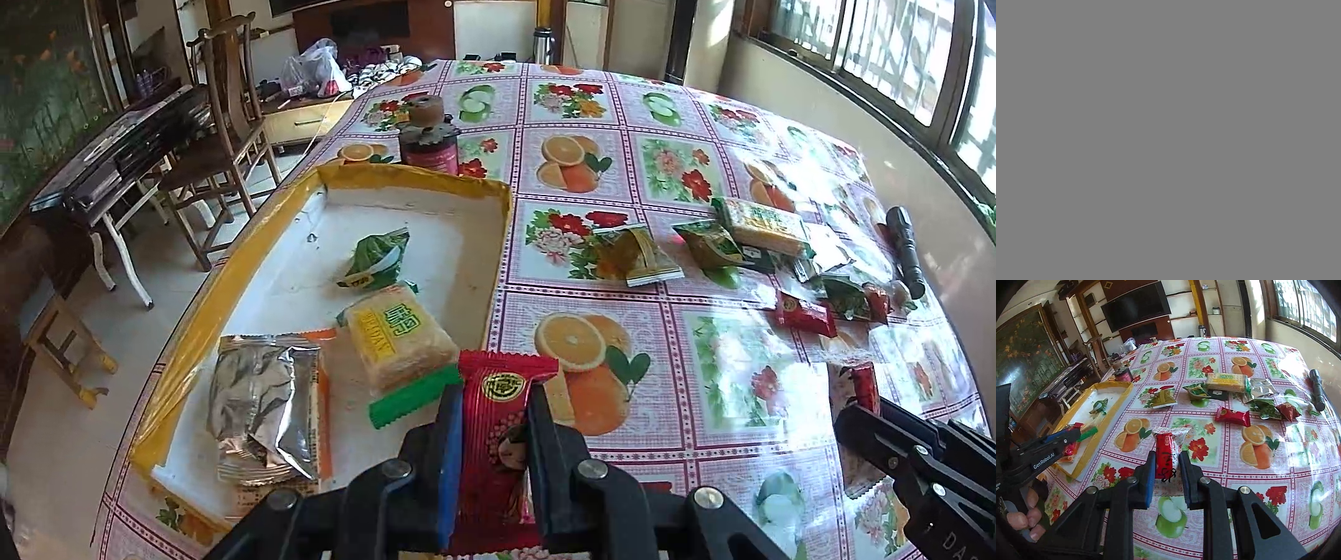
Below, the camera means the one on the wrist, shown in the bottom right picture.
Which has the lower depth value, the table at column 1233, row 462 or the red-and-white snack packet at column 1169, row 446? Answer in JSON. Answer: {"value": "red-and-white snack packet"}
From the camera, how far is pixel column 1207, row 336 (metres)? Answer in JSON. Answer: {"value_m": 1.795}
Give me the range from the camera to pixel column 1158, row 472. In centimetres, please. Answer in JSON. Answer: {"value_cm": 10.2}
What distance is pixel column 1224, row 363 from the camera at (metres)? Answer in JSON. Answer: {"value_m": 0.333}
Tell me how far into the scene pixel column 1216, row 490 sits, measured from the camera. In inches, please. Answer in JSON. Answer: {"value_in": 2.6}
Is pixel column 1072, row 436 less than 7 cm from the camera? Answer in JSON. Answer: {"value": false}
